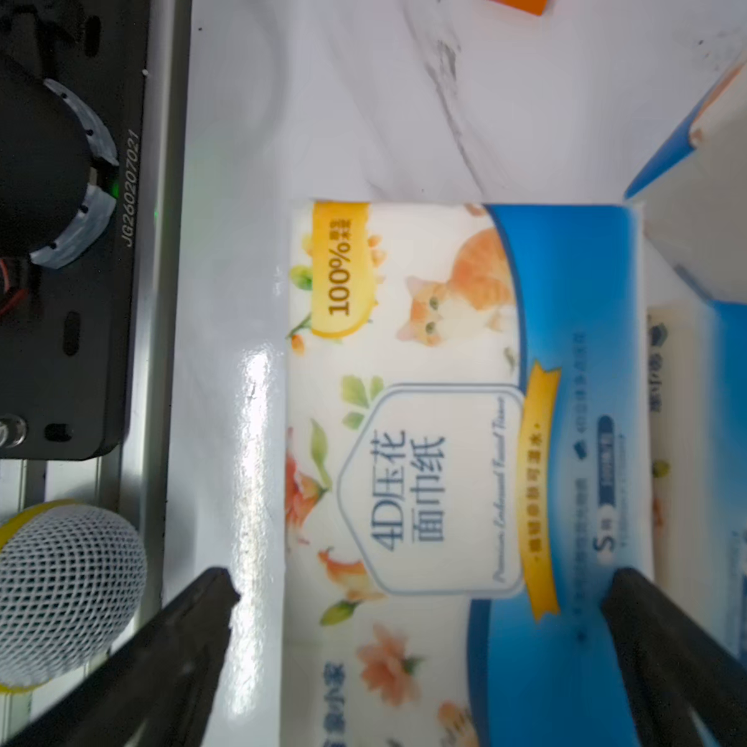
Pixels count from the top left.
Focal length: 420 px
**Question:** Numbering the items starting from the image's right edge, which gets number 1, the blue toy microphone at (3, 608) or the cat-print pack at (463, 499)?
**Answer:** The cat-print pack

**Question:** An arrow drawn on the photo from the cat-print pack to the blue toy microphone points which way horizontally, right or left?
**Answer:** Left

